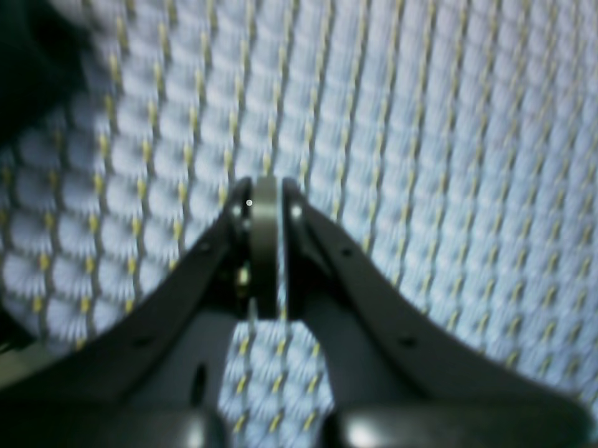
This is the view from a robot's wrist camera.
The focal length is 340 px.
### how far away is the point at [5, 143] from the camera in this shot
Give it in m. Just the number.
0.194

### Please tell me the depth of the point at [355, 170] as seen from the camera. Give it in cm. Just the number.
25.6

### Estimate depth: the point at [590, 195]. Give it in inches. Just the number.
12.0

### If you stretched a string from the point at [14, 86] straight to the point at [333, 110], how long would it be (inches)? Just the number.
7.6

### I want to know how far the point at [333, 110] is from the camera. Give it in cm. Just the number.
25.1

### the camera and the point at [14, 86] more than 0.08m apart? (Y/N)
Y

